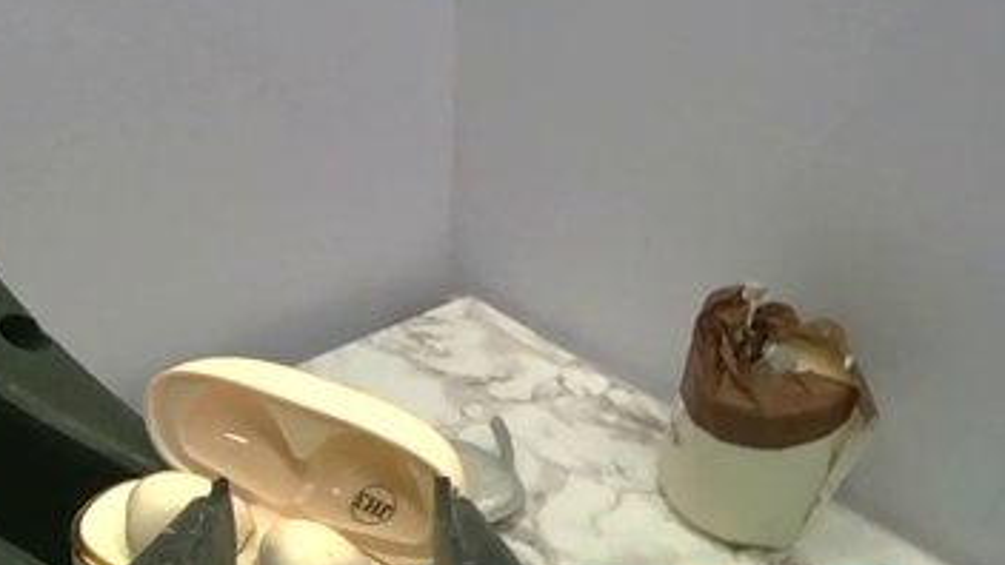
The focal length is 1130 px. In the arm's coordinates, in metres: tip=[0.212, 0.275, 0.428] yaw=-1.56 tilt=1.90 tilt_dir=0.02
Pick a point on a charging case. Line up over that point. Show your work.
Charging case: pixel (324, 452)
Going straight down, the gripper lands at: (333, 539)
Error right in the image ≈ -0.002 m
Error up in the image ≈ 0.015 m
Image right, in the arm's axes = (cos(yaw), sin(yaw)) = (cos(-1.56), sin(-1.56)) = (0.011, -1.000)
Image up, in the arm's axes = (-sin(yaw), cos(yaw)) = (1.000, 0.011)
Move = error right * image right + error up * image up = -0.002 * (0.011, -1.000) + 0.015 * (1.000, 0.011) = (0.015, 0.002) m
Target = tip + move = (0.212, 0.275) + (0.015, 0.002) = (0.227, 0.277) m
Distance to move = sqrt(0.015^2 + 0.002^2) = 0.015 m
Lined up before moving (within 0.02 m)? 0.015 < 0.02, so yes
